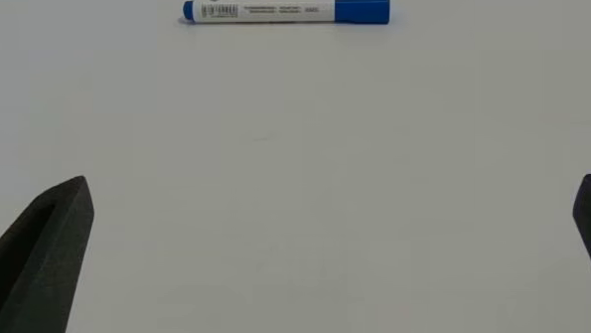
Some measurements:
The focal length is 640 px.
Question: what is distance of the spot at pixel (x=313, y=98) to the camera
[centimeters] Round it.
Answer: 38

Question: am i right that the spot at pixel (x=107, y=233) is further from camera than the spot at pixel (x=205, y=39)
Write 1 for yes and 0 for no.
Answer: 0

Question: Along the viewing direction, how far away is the spot at pixel (x=465, y=95) (centimeters)? Round it.
Answer: 37

Question: Based on this photo, what's the distance between the spot at pixel (x=505, y=219) and the spot at pixel (x=465, y=95) (centimeters)? Round it.
Answer: 11

Question: how far is it the spot at pixel (x=205, y=39) to the spot at pixel (x=73, y=151)
[centimeters] Round it.
Answer: 15

